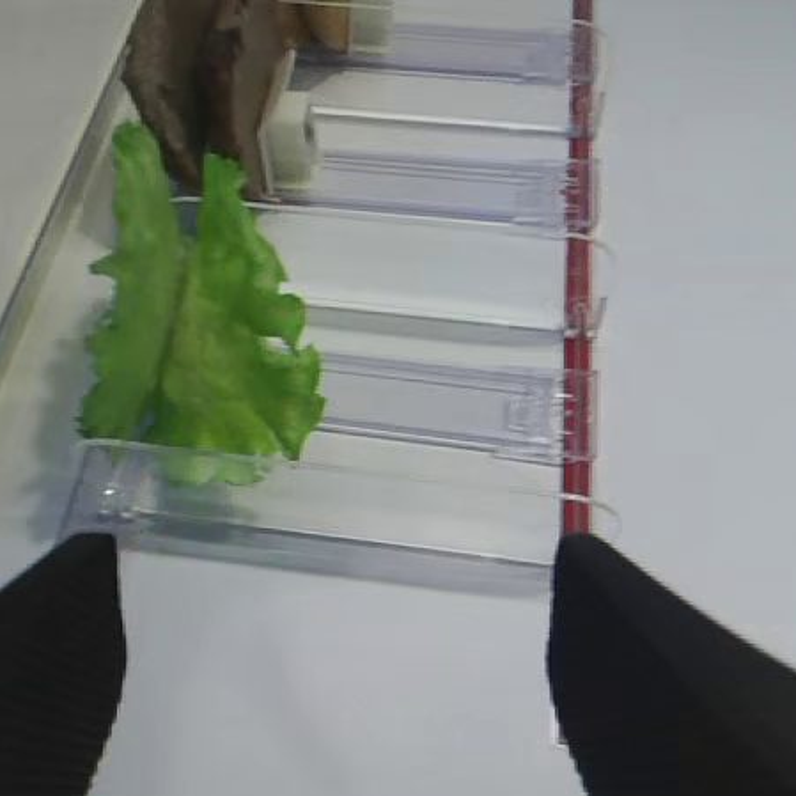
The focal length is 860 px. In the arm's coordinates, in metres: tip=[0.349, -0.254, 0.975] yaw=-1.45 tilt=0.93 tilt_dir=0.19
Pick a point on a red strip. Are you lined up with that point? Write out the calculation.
Red strip: pixel (577, 350)
Going straight down, the gripper lands at: (392, 770)
Offset right in the image ≈ 0.079 m
Offset up in the image ≈ 0.157 m
Image right, in the arm's axes = (cos(yaw), sin(yaw)) = (cos(-1.45), sin(-1.45)) = (0.121, -0.993)
Image up, in the arm's axes = (-sin(yaw), cos(yaw)) = (0.993, 0.121)
Move = offset right × image right + offset up × image up = 0.079 × (0.121, -0.993) + 0.157 × (0.993, 0.121) = (0.165, -0.059) m
Goal = tip + move = (0.349, -0.254) + (0.165, -0.059) = (0.514, -0.313) m
Length of the move = √(0.165² + (-0.059)²) = 0.175 m
Lined up (within 0.02 m)? 0.175 ≥ 0.02, so no
